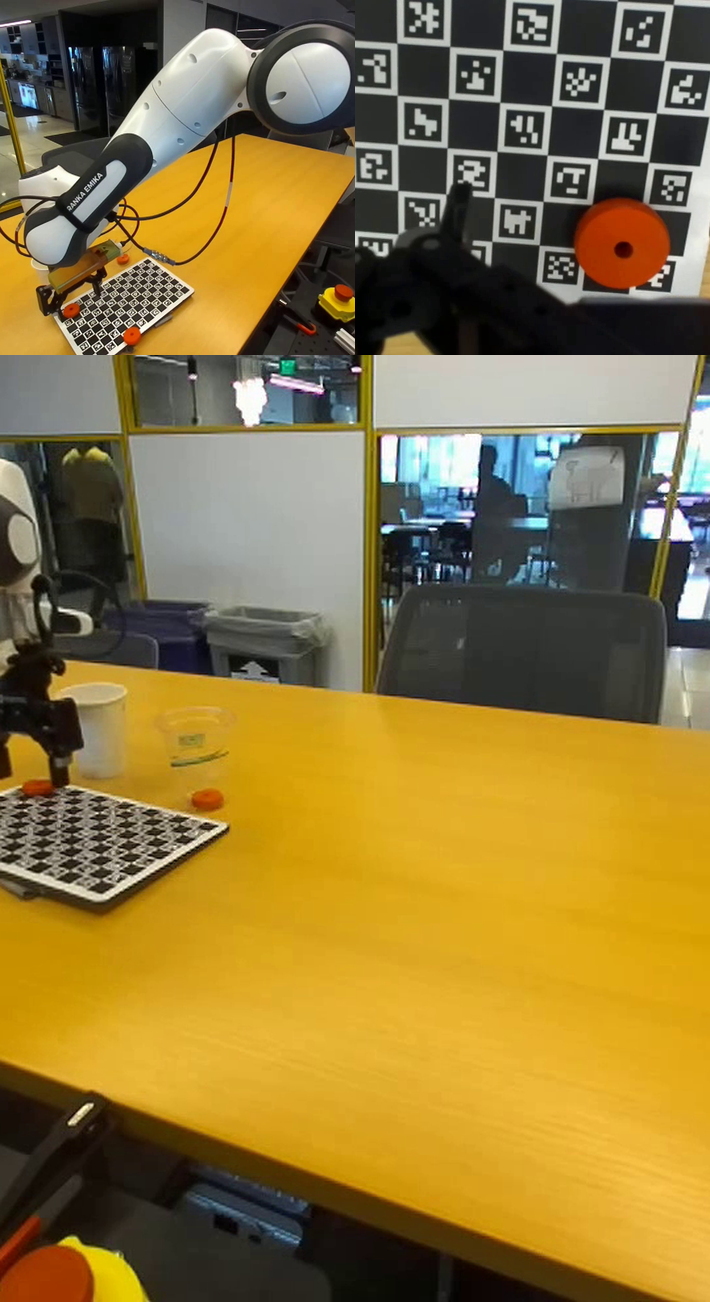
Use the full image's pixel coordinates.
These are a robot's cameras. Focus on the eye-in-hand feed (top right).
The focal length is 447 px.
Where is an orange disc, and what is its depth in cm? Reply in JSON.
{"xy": [621, 221], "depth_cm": 17.4}
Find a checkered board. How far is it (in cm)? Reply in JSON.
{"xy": [478, 20], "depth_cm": 16.5}
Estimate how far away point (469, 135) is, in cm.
17.7
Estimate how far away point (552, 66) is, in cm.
16.8
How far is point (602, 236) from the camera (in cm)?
17.6
